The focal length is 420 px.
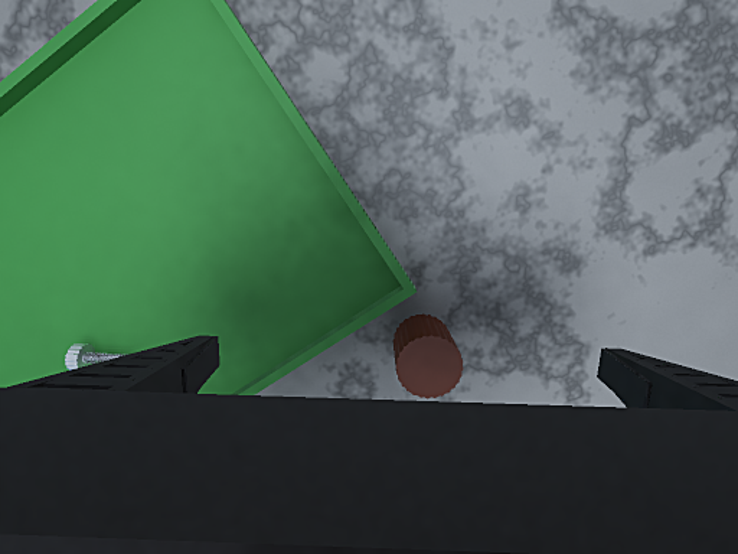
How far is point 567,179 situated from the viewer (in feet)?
0.55

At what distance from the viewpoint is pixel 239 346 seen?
0.18 meters

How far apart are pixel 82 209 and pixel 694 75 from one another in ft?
0.81

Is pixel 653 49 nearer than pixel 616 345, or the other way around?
pixel 653 49

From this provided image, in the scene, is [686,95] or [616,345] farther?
[616,345]

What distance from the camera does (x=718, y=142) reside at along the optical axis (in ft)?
0.54

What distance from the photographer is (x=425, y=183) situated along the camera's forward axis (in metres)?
0.17

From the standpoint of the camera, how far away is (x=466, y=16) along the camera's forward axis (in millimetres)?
156

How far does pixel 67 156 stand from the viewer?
0.546ft

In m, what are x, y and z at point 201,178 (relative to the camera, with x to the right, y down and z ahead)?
(-0.068, -0.040, 0.167)

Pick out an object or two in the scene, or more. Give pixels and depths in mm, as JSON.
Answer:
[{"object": "cap", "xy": [427, 357], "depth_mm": 156}, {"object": "bolt", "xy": [85, 355], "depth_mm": 176}, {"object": "tray", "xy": [175, 202], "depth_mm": 170}]

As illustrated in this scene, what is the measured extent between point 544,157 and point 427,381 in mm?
100

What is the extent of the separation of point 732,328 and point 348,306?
0.17m

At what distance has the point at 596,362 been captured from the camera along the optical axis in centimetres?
18.4

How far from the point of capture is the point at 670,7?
0.15 meters

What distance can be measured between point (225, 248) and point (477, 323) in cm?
11.2

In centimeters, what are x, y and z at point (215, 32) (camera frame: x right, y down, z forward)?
(-5.8, -9.2, 15.6)
